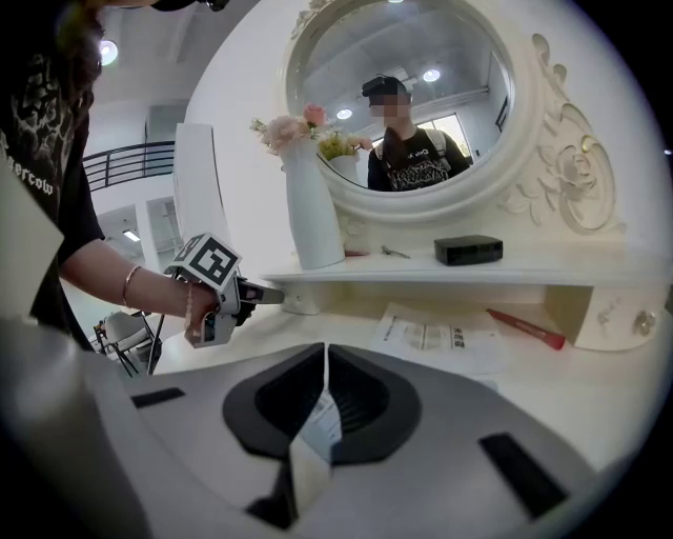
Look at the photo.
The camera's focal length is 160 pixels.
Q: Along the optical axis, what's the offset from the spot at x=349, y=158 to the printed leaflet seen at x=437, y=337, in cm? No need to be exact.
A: -18cm
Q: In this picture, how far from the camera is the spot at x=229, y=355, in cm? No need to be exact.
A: 22cm
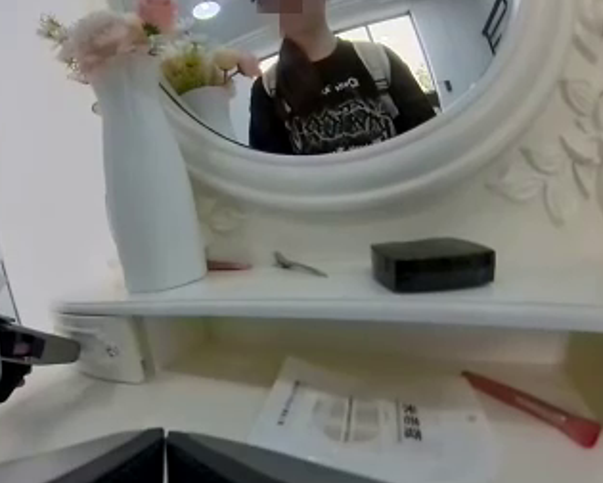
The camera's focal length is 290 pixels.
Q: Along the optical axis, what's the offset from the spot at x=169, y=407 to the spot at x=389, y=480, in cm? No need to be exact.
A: -6cm
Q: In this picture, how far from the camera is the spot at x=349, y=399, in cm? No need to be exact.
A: 21cm
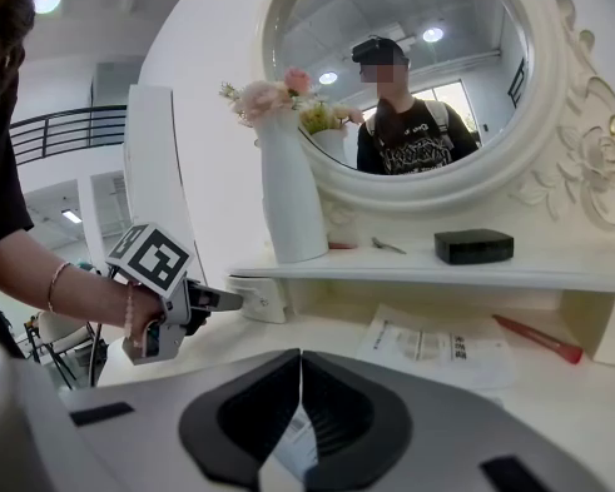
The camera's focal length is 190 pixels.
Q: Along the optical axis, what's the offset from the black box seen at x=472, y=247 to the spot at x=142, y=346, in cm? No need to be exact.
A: 3cm
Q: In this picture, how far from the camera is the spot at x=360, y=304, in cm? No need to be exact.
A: 29cm
